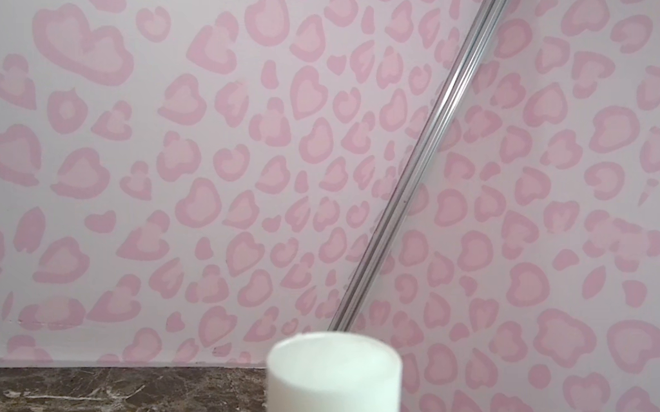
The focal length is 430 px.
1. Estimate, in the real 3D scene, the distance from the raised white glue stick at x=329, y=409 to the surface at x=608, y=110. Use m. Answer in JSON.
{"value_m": 0.815}
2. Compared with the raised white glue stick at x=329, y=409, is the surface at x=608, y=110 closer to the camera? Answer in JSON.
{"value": false}
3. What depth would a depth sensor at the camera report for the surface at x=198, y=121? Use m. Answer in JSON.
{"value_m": 0.612}
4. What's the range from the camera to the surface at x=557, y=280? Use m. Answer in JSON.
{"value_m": 0.698}
